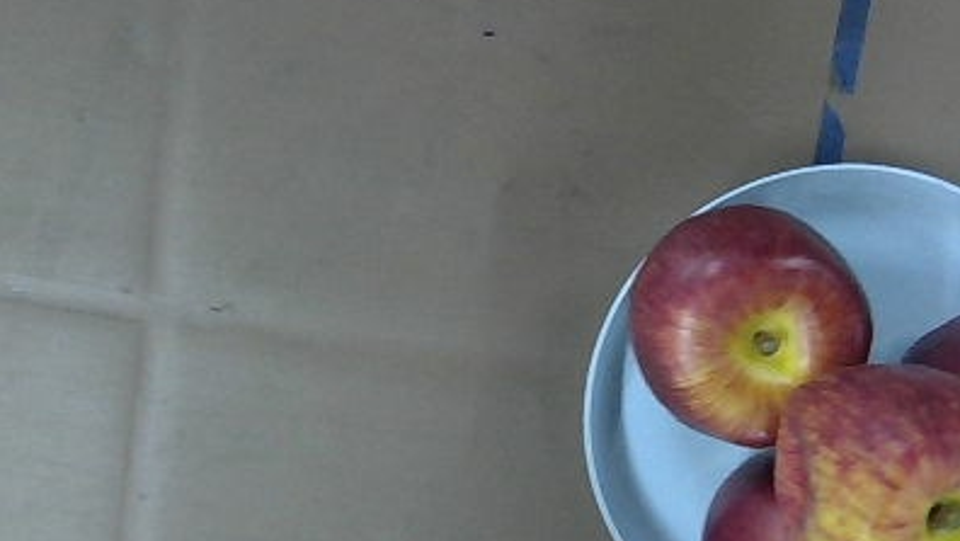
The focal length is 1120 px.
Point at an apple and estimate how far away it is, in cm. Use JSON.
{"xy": [747, 306], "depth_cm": 34.0}
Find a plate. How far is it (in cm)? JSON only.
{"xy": [936, 255], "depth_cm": 40.3}
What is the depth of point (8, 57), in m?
0.403
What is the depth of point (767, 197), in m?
0.387
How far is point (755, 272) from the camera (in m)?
0.341
